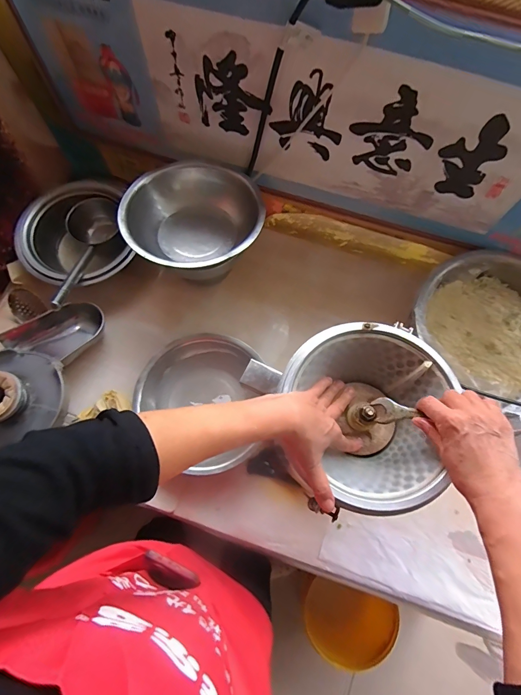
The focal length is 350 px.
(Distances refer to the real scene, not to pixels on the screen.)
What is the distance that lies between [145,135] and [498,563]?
3.703 feet

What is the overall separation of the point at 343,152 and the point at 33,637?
0.913m

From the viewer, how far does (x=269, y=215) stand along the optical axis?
1044mm

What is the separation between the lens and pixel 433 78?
2.035 ft

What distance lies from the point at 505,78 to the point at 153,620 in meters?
0.884

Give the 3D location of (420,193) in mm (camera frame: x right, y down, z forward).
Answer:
(371, -358, 818)

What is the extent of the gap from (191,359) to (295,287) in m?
0.437

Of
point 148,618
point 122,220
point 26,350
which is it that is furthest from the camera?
point 26,350

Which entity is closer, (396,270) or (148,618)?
(148,618)

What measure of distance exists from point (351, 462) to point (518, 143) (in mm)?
665

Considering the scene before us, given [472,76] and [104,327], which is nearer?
[472,76]

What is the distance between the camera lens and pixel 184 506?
800 mm

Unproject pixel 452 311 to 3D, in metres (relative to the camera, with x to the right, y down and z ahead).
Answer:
(0.472, -0.088, 0.865)

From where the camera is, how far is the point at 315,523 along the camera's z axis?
2.566 feet

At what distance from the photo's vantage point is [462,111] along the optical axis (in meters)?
0.646

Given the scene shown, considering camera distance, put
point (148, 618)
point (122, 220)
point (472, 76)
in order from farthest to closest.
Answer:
point (122, 220) > point (472, 76) > point (148, 618)

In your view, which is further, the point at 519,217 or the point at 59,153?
the point at 59,153

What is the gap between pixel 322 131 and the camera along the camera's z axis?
766 millimetres

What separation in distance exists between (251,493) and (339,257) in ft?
2.368

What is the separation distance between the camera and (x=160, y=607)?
33.6cm

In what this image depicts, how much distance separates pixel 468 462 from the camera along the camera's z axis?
1.178ft

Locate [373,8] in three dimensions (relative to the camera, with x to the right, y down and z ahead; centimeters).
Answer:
(17.6, -52.9, 55.0)

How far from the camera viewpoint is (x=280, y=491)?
2.615 feet
